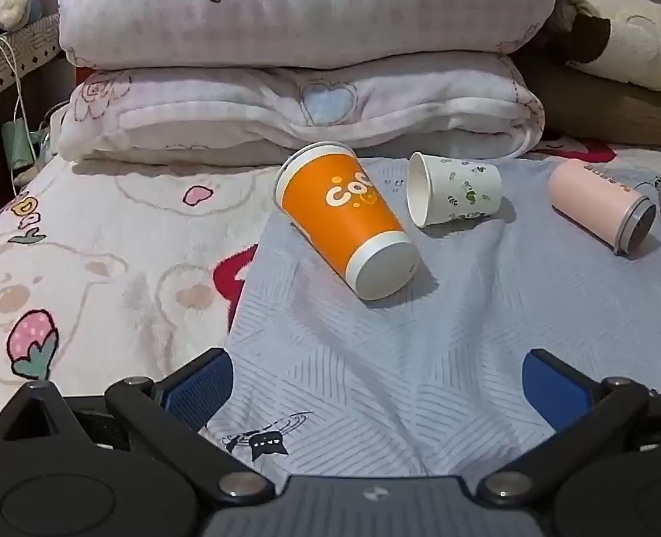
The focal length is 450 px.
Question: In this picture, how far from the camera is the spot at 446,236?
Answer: I'd estimate 0.417 metres.

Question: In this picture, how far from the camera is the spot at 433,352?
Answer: I'd estimate 0.309 metres.

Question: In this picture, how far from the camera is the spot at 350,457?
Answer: I'd estimate 0.258 metres.

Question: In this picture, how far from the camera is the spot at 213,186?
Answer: I'd estimate 0.524 metres.

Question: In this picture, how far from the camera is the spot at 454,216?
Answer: I'd estimate 0.409 metres.

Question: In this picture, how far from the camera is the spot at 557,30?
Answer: I'd estimate 0.546 metres.

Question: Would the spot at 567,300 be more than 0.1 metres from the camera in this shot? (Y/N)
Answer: Y

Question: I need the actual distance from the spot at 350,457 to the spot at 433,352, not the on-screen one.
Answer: approx 0.097 metres

